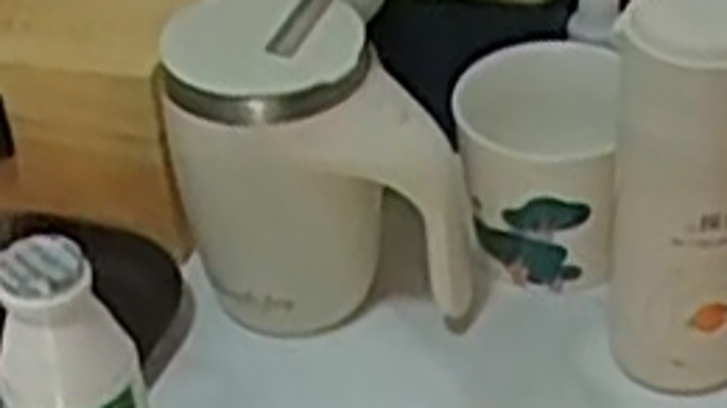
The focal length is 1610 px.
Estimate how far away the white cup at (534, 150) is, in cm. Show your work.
Endpoints: (538, 41), (527, 286)
Physical size ≈ 11.5 cm
Size in the image = √((538 − 527)² + (286 − 41)²) = 245 px
Distance from the camera = focal length × physical size / size in the image = 1610 × 11.5 / 245 = 75.6 cm
